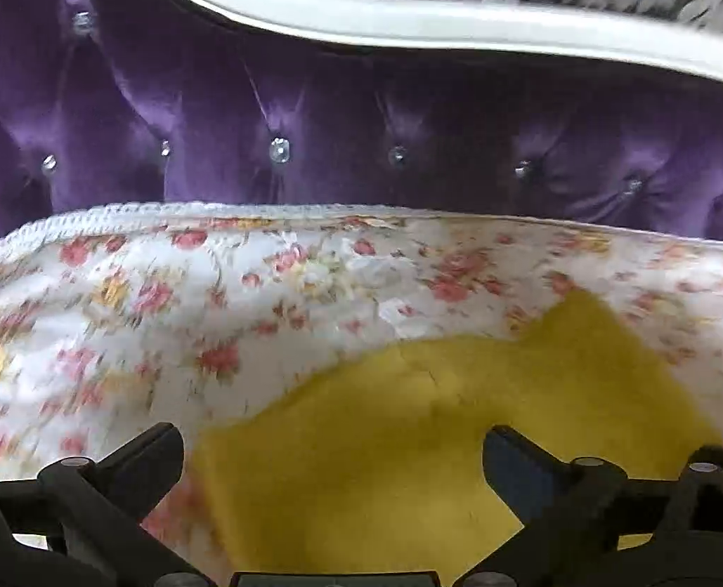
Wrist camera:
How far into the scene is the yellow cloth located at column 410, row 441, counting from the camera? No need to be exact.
Measured from the camera, the yellow cloth located at column 410, row 441 is 23 cm away.

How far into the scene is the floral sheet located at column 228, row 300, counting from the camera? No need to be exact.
Measured from the camera, the floral sheet located at column 228, row 300 is 31 cm away.

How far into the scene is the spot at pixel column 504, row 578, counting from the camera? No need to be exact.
Measured from the camera, the spot at pixel column 504, row 578 is 6 cm away.

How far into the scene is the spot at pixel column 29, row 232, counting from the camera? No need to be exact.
Measured from the camera, the spot at pixel column 29, row 232 is 37 cm away.

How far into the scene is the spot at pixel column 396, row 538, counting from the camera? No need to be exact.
Measured from the camera, the spot at pixel column 396, row 538 is 19 cm away.

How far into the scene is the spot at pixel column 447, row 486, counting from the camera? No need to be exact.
Measured from the camera, the spot at pixel column 447, row 486 is 21 cm away.

